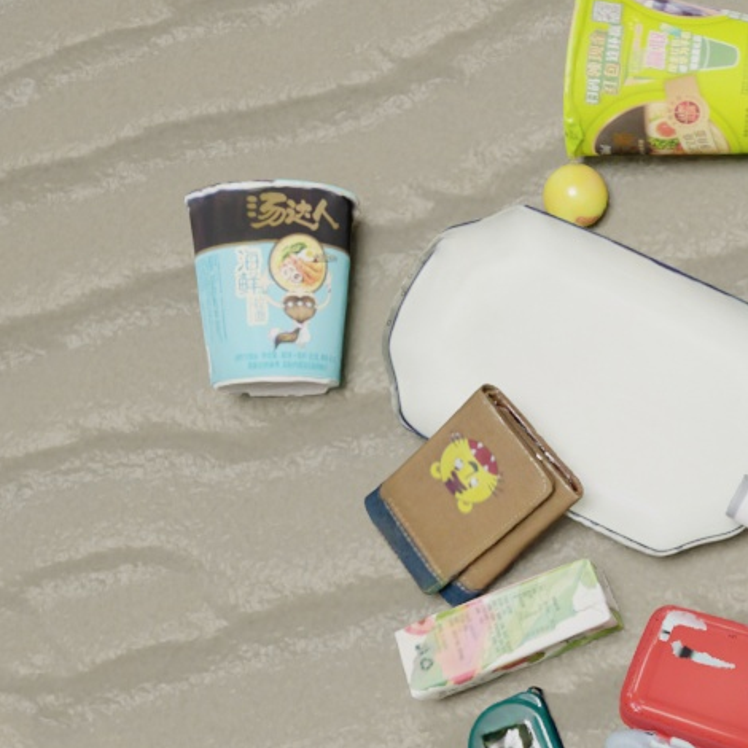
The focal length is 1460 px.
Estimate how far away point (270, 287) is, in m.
0.853
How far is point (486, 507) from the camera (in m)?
0.836
